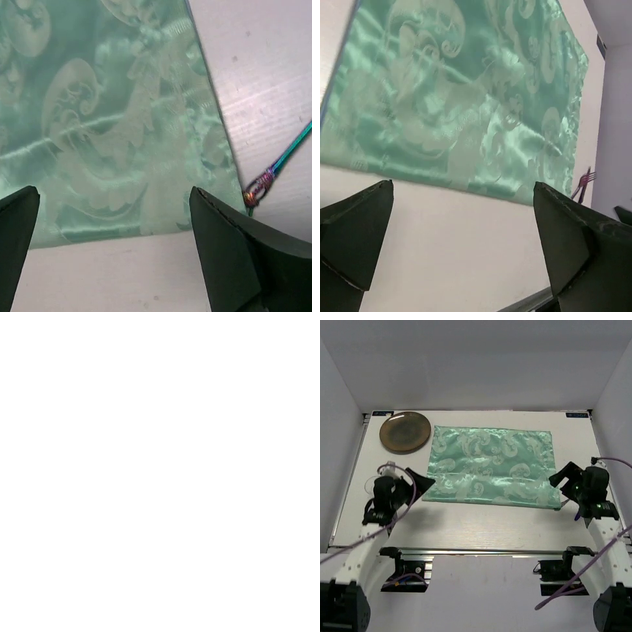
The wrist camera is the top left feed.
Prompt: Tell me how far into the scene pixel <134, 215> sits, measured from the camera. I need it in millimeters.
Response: 288 mm.

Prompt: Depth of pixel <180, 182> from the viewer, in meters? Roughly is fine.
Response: 0.27 m.

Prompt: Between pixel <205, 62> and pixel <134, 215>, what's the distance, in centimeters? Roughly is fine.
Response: 16 cm.

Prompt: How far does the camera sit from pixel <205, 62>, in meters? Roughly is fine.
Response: 0.26 m.

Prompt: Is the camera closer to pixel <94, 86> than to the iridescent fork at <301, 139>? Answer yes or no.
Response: No.

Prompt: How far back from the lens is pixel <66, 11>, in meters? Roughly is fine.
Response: 0.33 m.

